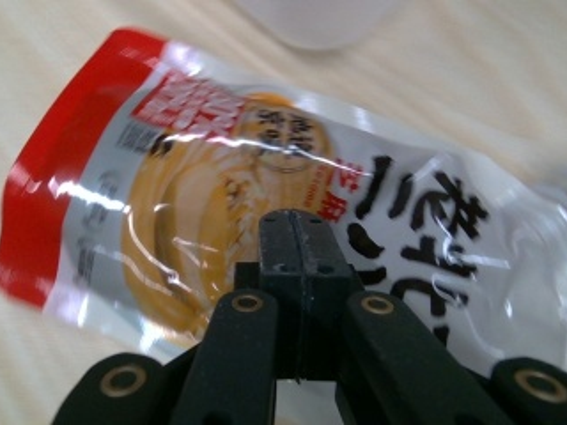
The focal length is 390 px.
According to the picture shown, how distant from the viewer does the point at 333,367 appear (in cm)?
7.7

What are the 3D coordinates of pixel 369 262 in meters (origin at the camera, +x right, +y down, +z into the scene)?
(0.020, 0.012, 0.094)

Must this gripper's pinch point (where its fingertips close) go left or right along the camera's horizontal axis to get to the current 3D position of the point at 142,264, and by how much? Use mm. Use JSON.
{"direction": "left", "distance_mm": 33}

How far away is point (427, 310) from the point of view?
0.298 feet

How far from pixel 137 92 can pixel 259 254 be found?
0.196 ft

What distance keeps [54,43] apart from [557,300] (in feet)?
0.585

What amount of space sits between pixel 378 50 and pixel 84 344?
0.444ft

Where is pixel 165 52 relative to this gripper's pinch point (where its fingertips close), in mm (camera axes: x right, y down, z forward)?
(-37, -58, 8)

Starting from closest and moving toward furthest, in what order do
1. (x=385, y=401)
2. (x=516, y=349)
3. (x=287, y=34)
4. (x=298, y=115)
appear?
(x=385, y=401) → (x=516, y=349) → (x=298, y=115) → (x=287, y=34)

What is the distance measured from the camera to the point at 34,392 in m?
0.106

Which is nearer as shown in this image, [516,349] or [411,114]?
[516,349]

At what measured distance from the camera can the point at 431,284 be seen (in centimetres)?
9.2

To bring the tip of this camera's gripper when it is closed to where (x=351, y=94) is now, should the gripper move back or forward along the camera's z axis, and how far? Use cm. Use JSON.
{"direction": "forward", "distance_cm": 1.9}

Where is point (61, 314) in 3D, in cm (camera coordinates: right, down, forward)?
(-6.8, 3.1, 11.2)

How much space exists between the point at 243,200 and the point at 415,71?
0.081 m

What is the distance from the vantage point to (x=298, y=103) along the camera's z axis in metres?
0.131

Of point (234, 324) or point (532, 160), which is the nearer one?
point (234, 324)

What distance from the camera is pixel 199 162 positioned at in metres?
0.114

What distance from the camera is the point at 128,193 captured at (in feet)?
0.358

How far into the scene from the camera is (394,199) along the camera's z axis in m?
0.096

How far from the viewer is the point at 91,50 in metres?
0.139

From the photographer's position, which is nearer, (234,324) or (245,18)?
(234,324)

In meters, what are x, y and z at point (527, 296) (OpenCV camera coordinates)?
(0.055, 0.019, 0.092)

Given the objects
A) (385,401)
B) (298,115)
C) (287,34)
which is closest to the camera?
(385,401)

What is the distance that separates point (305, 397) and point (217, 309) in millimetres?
39

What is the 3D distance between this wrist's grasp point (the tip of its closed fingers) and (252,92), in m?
0.052

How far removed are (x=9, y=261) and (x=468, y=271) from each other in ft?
0.428
